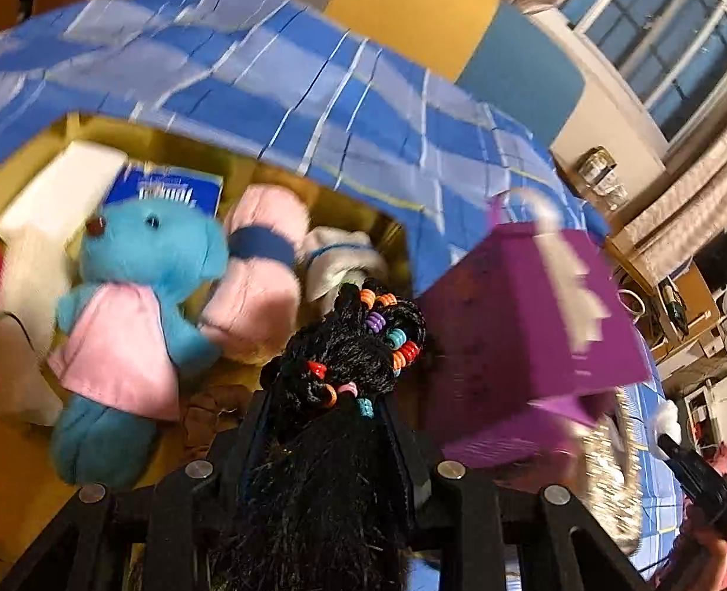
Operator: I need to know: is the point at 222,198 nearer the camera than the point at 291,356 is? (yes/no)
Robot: No
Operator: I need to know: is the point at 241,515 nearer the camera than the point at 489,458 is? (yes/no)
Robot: Yes
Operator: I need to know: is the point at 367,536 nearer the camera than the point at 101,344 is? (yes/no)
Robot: Yes
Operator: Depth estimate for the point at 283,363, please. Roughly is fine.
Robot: 5 inches
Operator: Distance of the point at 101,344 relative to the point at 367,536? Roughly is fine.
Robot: 5 inches
